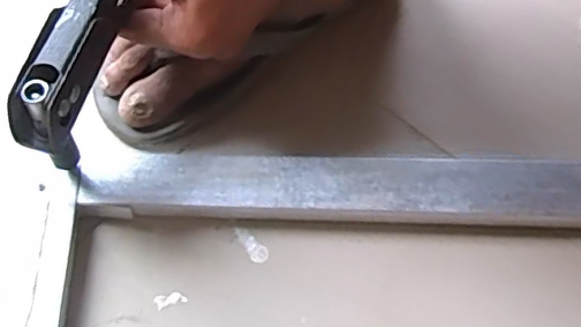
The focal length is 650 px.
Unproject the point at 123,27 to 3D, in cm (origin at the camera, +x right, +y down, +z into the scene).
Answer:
(-9.7, -7.9, 36.4)

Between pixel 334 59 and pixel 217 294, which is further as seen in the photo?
pixel 334 59

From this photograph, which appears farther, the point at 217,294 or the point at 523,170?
the point at 523,170

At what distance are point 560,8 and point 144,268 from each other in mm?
342

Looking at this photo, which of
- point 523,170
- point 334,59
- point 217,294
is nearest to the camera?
point 217,294

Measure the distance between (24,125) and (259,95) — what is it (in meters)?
0.17

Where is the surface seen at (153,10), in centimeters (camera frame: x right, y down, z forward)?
(-7.8, -8.6, 35.9)

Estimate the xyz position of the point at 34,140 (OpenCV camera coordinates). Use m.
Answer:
(-0.136, -0.011, 0.330)

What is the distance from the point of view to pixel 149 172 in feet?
1.27

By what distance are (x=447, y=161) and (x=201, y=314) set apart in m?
0.17

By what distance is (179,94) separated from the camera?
0.41 m

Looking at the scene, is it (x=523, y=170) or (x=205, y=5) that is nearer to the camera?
(x=205, y=5)

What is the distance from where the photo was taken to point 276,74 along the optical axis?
45.0 cm

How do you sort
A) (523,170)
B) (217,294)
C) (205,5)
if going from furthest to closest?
(523,170) > (217,294) > (205,5)

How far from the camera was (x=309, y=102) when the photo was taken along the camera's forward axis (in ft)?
1.48

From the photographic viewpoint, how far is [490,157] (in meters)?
0.42

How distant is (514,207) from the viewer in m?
0.41

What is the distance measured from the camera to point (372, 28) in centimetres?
47.7

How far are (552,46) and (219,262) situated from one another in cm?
27.9

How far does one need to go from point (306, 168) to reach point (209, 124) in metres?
0.07

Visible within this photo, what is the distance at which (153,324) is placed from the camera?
36.7cm

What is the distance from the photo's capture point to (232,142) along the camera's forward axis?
425 millimetres

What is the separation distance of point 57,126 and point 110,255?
9.5 centimetres
